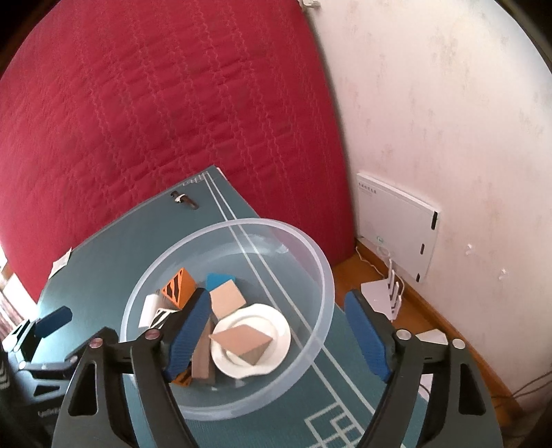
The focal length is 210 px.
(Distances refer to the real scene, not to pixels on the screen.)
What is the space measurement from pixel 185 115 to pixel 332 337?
67.7cm

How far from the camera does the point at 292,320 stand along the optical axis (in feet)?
0.59

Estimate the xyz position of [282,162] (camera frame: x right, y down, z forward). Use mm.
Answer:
(19, -255, 729)

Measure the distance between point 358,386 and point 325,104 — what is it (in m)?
0.83

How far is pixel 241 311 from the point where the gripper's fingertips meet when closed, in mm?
60

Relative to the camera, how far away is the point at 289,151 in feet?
2.37

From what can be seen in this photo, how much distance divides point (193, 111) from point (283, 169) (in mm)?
375

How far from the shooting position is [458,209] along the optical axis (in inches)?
16.88

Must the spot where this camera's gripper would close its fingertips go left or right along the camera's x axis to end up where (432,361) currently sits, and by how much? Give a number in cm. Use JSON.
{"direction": "right", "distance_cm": 5.9}

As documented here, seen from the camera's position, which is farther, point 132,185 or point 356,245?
point 356,245

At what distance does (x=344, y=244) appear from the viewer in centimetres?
105.1

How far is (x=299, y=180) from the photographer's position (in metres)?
0.79

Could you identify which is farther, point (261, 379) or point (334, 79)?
point (334, 79)

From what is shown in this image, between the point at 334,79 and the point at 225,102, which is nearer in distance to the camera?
the point at 225,102

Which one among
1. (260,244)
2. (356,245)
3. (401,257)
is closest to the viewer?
(260,244)

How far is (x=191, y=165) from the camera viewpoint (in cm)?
62.4

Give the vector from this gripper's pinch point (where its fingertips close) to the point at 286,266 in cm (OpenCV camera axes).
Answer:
(0.9, -0.1, 10.0)

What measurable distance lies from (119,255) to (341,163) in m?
0.83

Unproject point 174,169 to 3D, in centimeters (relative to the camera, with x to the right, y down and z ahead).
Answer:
(-32.8, -20.6, 60.9)

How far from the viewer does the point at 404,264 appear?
2.455ft

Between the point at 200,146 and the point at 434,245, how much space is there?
82.6 cm

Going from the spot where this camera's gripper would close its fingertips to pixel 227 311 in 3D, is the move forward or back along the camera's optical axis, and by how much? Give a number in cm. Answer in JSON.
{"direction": "forward", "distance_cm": 4.2}

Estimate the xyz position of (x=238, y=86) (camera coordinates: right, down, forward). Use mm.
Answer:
(-122, -468, 554)

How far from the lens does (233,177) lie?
0.69 meters

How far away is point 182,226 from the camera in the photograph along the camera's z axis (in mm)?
379

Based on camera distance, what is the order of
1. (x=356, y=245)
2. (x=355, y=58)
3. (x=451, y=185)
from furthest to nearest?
(x=356, y=245), (x=355, y=58), (x=451, y=185)

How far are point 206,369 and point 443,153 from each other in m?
0.65
